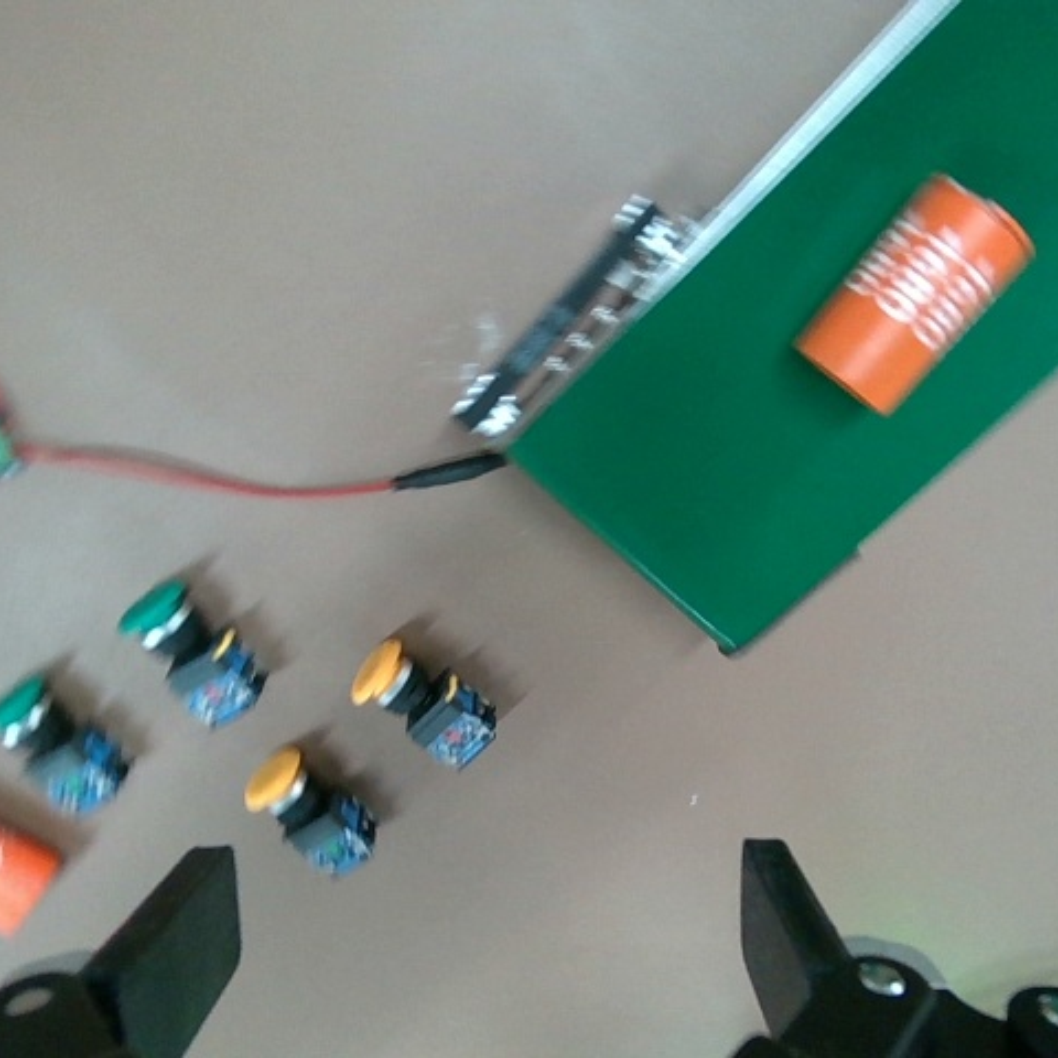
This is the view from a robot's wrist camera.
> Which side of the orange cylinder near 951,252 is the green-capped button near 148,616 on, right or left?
left
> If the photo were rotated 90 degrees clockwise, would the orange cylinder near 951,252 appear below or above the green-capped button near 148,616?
below
